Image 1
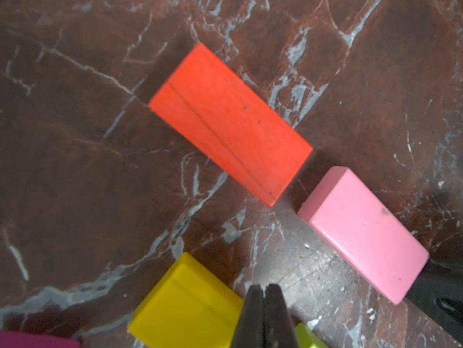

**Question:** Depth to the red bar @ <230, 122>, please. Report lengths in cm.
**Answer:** 9.5

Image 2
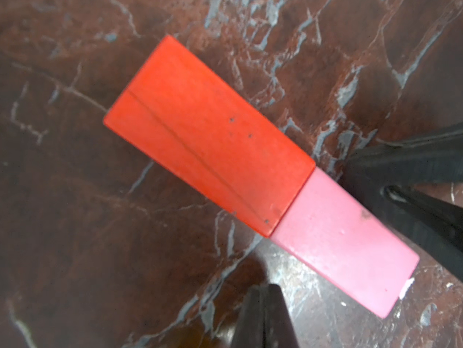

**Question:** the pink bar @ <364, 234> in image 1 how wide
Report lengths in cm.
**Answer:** 2.9

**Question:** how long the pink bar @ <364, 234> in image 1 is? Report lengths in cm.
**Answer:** 6.3

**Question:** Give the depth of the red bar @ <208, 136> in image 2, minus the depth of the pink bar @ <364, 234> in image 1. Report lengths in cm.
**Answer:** -3.5

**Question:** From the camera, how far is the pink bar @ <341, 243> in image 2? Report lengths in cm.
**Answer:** 9.0

